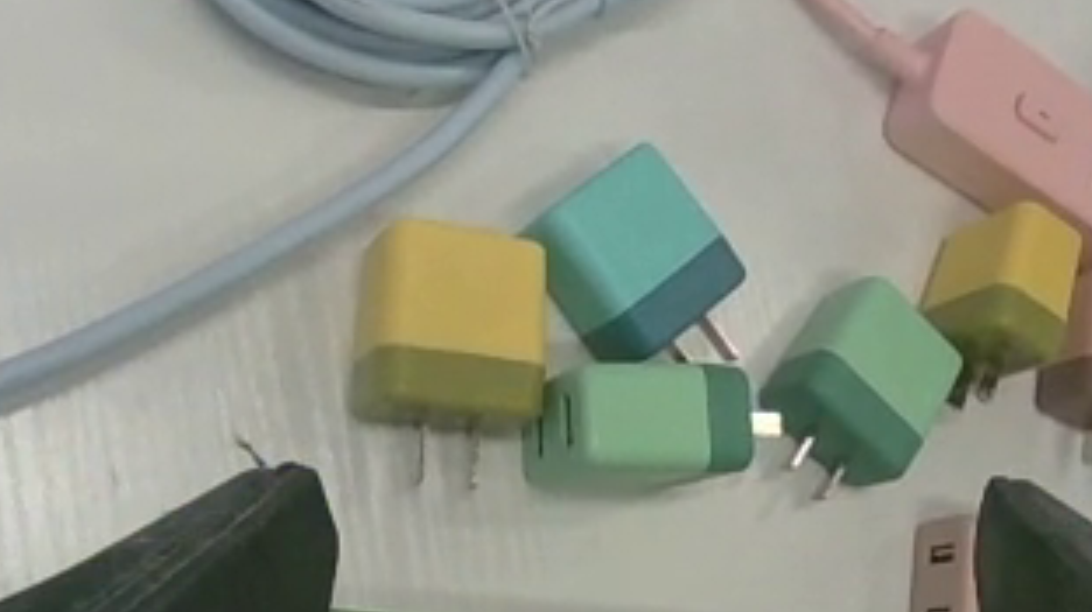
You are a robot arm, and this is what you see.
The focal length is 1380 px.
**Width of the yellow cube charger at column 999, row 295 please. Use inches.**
1.7 in

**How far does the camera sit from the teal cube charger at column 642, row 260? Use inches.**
13.6 in

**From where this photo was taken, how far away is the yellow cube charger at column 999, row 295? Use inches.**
15.3 in

